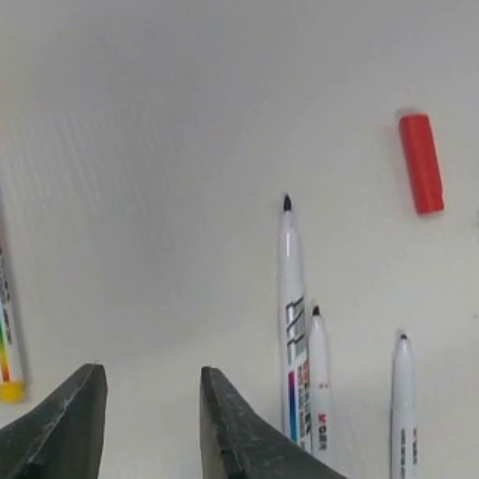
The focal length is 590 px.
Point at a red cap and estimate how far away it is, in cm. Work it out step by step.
Position in the image: (415, 125)
Endpoints: (412, 115), (432, 212)
Apparent size = sqrt((432 - 412)^2 + (212 - 115)^2) = 99 px
Physical size: about 4.1 cm
Distance from the camera = focal length * physical size / apparent size = 590 * 4.1 / 99 = 24.4 cm
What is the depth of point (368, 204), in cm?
24.9
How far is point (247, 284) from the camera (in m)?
0.24
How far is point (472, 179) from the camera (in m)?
0.26
